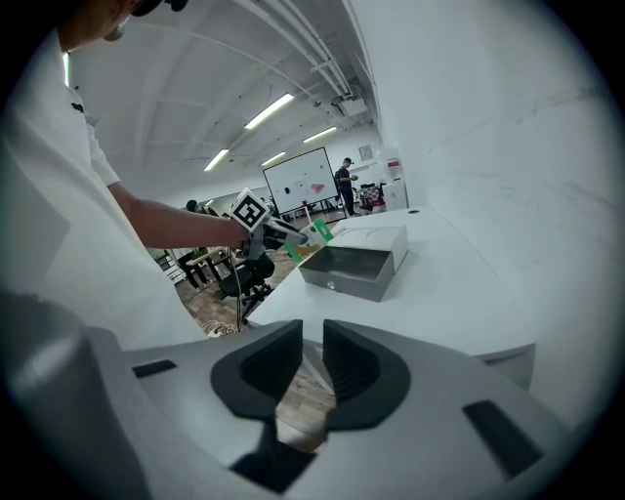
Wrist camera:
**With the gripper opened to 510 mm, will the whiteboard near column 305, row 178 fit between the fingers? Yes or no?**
no

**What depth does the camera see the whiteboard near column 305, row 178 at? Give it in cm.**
246.9 cm

